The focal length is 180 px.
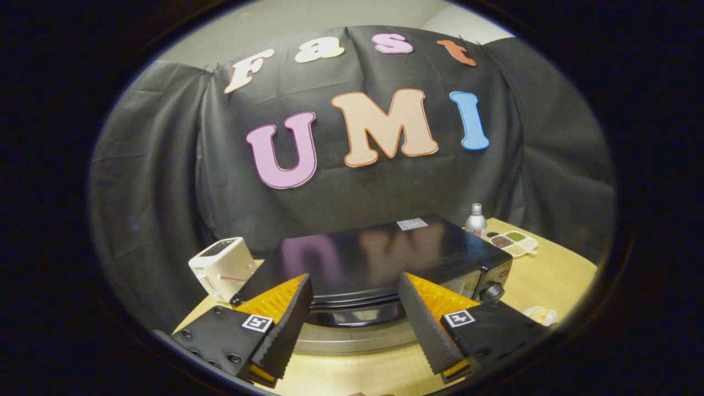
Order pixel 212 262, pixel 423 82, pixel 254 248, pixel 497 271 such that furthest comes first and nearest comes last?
pixel 254 248
pixel 423 82
pixel 212 262
pixel 497 271

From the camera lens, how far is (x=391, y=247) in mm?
246

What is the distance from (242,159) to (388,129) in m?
0.557

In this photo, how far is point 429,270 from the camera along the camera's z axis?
17.0 cm

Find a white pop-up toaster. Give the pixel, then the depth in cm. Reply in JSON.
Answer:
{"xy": [221, 268], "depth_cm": 30.8}

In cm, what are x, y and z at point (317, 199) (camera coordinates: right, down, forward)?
(-13.1, -2.1, 61.3)

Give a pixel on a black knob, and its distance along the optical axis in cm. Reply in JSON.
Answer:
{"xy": [491, 291], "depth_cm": 14.1}

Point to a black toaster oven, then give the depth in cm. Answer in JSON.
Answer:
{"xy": [374, 258], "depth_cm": 22.2}

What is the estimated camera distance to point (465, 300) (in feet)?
0.269

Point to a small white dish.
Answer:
(542, 315)

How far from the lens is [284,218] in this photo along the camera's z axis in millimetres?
636

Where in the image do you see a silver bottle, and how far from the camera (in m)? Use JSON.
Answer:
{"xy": [476, 220], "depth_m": 0.380}

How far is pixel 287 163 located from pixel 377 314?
585mm

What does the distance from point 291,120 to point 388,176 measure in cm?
40.6

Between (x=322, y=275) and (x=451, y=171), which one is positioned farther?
(x=451, y=171)

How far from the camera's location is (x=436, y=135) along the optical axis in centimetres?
55.4

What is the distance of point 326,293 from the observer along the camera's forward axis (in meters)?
0.161

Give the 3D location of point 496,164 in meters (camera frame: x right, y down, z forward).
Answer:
(0.613, -0.202, 0.585)

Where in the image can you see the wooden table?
(352,374)

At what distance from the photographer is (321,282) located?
7.18 inches

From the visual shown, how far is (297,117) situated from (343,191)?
339 millimetres

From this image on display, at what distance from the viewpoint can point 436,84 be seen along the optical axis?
494 millimetres

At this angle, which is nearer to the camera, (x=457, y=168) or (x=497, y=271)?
(x=497, y=271)
